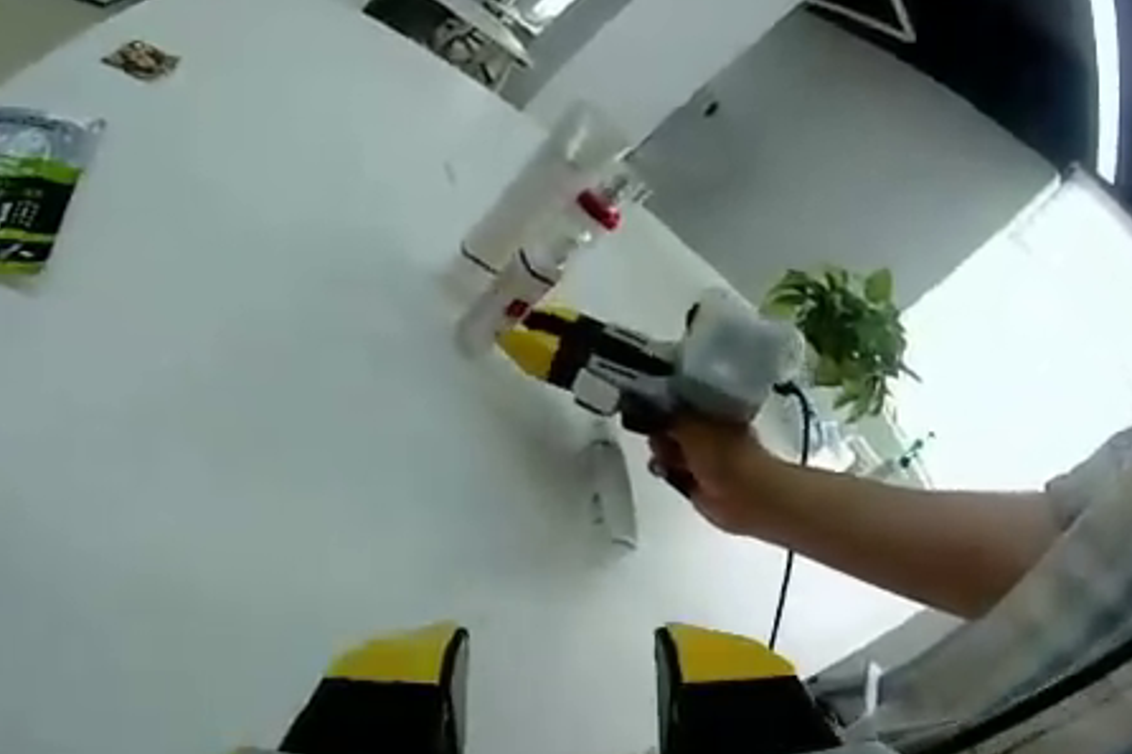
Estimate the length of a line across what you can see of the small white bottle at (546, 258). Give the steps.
Real size ≈ 15.9 cm
Edges: (459, 343), (608, 198)
Size in pixels = √((608 - 459)² + (343 - 198)²) = 208 px
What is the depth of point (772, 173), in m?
2.81
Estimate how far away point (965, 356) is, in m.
1.91
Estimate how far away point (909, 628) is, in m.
1.63
